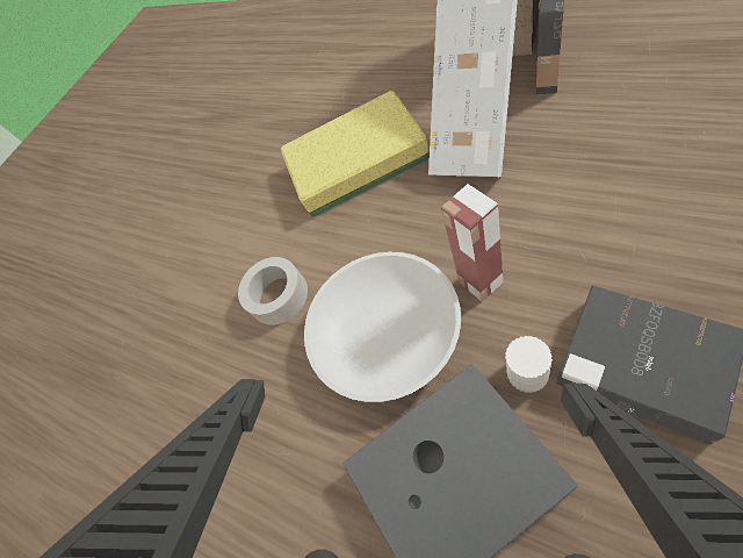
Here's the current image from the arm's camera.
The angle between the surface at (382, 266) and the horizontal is 50°.
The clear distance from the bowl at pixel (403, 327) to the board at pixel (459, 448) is 0.006 meters.
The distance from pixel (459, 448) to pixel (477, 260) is 0.102 meters.
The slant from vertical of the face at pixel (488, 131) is 48°.
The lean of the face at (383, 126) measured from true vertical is 90°.
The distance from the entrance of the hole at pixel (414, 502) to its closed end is 0.004 meters.
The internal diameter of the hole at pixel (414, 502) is 0.007 meters.
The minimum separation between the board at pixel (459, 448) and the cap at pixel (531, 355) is 0.012 meters.
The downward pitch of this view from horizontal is 56°.
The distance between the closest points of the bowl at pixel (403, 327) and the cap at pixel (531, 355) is 0.029 meters.
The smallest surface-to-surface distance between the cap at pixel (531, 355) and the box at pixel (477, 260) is 0.042 meters.
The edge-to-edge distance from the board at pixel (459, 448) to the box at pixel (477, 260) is 0.048 meters.
